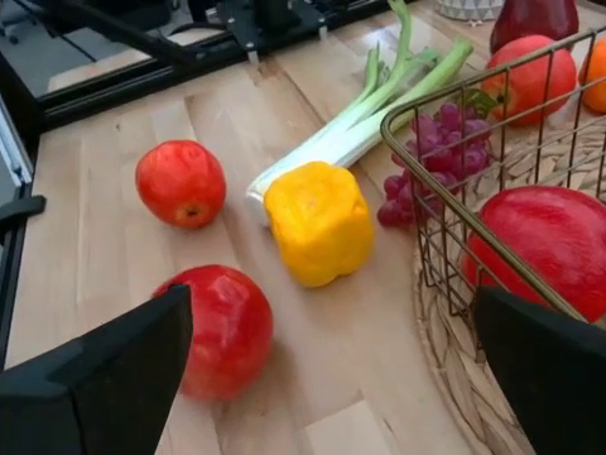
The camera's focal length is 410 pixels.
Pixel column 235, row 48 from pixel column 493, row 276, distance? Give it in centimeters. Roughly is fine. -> 51 cm
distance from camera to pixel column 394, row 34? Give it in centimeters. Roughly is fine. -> 55 cm
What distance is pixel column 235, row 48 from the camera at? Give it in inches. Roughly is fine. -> 22 in
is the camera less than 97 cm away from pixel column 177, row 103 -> yes
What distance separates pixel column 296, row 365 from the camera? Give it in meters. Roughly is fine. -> 0.27 m
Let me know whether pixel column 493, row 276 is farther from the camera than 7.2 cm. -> yes
